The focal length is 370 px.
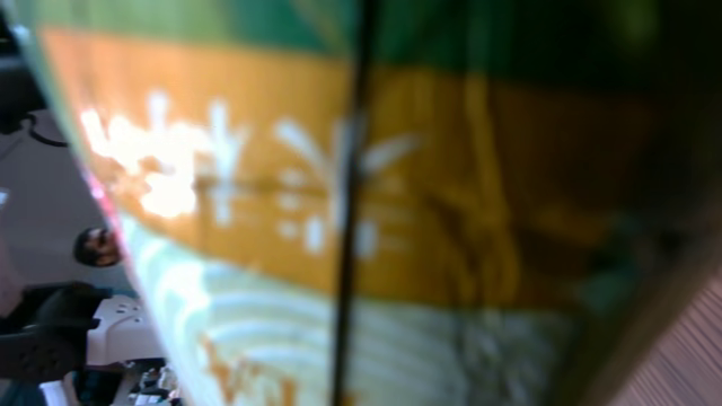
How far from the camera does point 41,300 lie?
39.3 centimetres

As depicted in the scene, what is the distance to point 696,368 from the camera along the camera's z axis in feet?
0.745

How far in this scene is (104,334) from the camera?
0.396 meters

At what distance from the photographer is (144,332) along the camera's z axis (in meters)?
0.419

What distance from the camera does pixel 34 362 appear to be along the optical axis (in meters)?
0.378

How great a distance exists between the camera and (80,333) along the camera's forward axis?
389 millimetres

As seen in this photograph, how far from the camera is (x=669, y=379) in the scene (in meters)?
0.236

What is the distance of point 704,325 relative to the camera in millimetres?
230

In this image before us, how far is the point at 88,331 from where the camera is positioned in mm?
391
